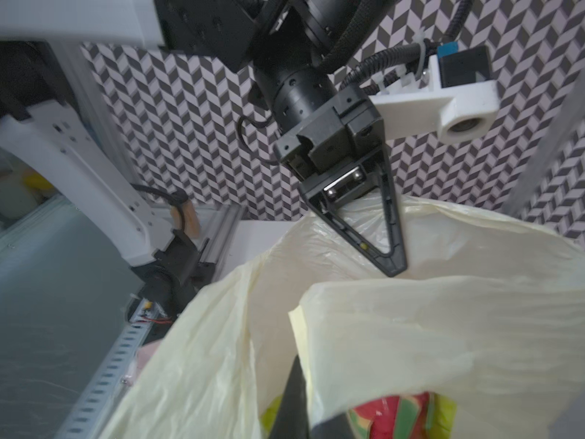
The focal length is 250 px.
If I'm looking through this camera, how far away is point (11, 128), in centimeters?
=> 25.5 centimeters.
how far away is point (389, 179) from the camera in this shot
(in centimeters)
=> 15.8 centimeters.
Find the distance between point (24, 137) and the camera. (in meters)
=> 0.260 meters.
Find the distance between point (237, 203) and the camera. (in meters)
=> 0.715 meters.
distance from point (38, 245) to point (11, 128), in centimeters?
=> 52.3 centimeters.
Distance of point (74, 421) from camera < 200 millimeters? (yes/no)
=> No.
